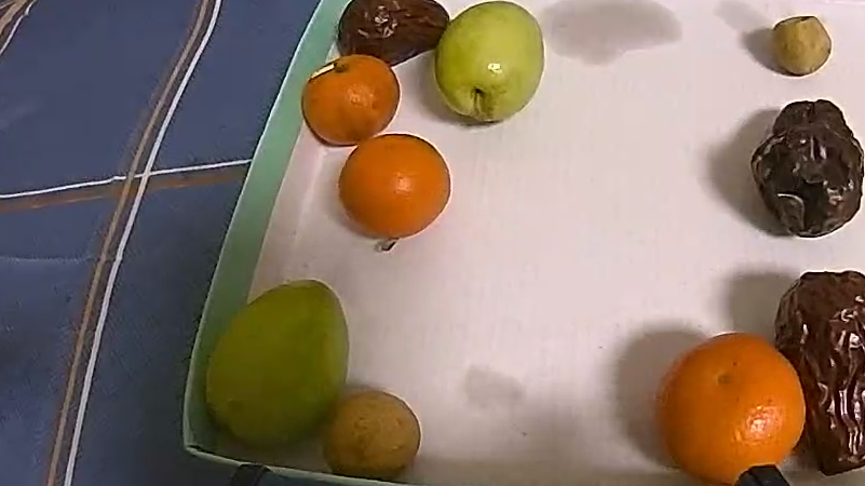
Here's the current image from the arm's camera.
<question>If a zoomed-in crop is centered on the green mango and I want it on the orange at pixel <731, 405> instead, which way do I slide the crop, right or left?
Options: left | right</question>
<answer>right</answer>
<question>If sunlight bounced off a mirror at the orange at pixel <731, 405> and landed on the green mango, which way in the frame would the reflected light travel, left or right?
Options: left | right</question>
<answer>left</answer>
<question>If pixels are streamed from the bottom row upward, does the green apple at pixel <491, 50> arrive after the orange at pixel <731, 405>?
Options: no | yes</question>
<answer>yes</answer>
